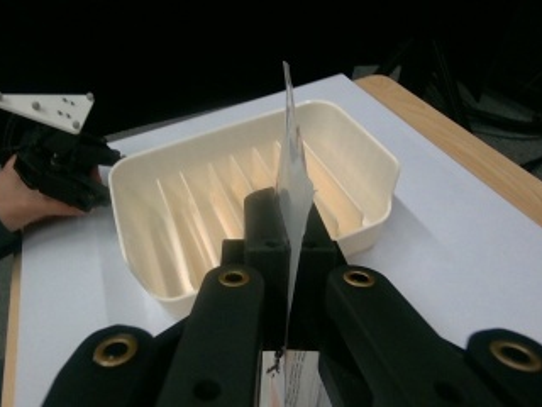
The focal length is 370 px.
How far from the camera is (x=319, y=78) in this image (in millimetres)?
1463

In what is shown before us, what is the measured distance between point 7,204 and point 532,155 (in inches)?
63.30

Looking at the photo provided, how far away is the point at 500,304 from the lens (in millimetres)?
324

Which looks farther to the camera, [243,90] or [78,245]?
[243,90]

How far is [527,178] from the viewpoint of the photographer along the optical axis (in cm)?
45.3

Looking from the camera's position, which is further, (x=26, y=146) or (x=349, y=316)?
(x=26, y=146)

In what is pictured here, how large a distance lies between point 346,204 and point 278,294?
0.293 metres

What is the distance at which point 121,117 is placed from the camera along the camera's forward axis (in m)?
1.252

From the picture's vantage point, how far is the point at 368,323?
6.2cm

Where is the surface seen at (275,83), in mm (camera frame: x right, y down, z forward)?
(13, -448, 1388)

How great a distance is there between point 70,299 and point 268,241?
33.4cm

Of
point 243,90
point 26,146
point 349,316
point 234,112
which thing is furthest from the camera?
point 243,90

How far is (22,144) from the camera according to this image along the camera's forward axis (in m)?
0.337

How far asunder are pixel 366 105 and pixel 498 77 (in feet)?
4.352

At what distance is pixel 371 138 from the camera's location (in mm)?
339

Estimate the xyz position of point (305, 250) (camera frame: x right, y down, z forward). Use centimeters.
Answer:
(0.7, 1.0, 8.0)

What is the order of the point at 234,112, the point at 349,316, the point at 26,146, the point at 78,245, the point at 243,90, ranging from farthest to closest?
the point at 243,90, the point at 234,112, the point at 78,245, the point at 26,146, the point at 349,316

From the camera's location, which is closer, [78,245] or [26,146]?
[26,146]

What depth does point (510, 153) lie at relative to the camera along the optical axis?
1.405m

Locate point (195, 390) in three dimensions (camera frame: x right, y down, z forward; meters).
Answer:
(-0.010, 0.025, 0.047)

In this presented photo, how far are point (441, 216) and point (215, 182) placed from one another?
234 mm

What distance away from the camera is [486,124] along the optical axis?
4.921ft

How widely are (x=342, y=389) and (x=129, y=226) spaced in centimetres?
27.7
